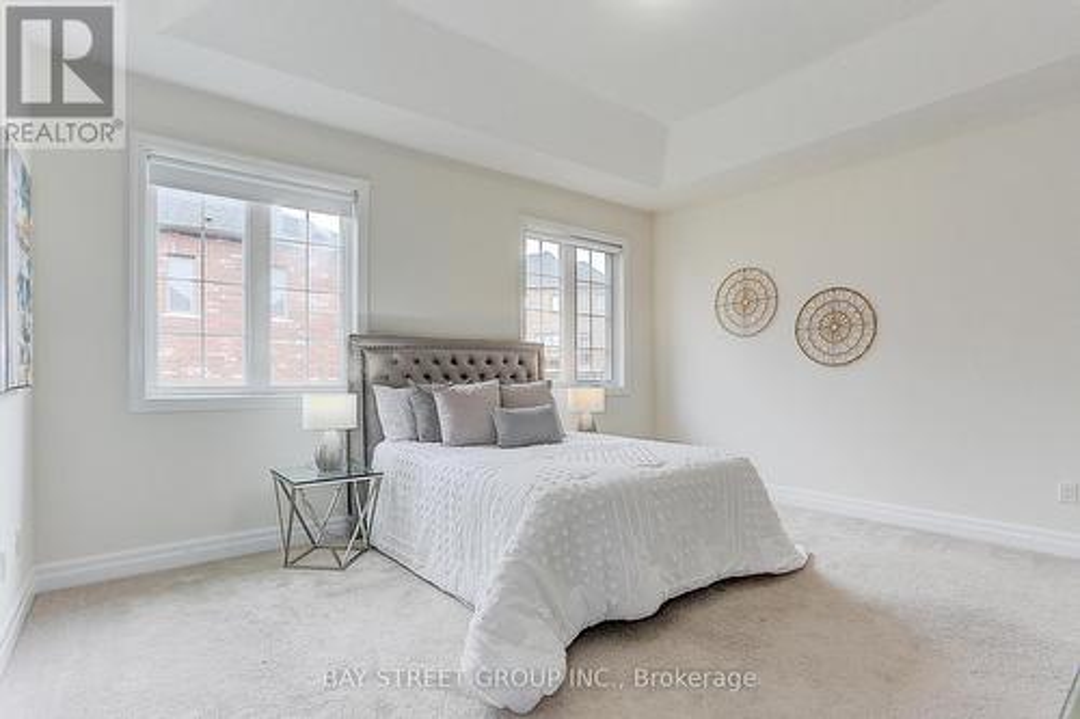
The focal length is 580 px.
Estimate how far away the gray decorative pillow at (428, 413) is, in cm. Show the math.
Edges: (420, 384), (430, 442)
Actual span ≈ 35.4 cm
Span in the image = √((430 − 420)² + (442 − 384)²) = 59 px
Distance from the camera = focal length × actual span / span in the image = 580 × 35.4 / 59 = 348.0 cm
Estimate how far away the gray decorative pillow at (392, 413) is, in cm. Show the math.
Edges: (390, 386), (397, 441)
Actual span ≈ 34.3 cm
Span in the image = √((397 − 390)² + (441 − 386)²) = 55 px
Distance from the camera = focal length × actual span / span in the image = 580 × 34.3 / 55 = 361.7 cm
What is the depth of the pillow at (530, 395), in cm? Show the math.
Edges: (500, 397), (552, 392)
Actual span ≈ 34.4 cm
Span in the image = √((552 − 500)² + (397 − 392)²) = 52 px
Distance from the camera = focal length × actual span / span in the image = 580 × 34.4 / 52 = 383.7 cm
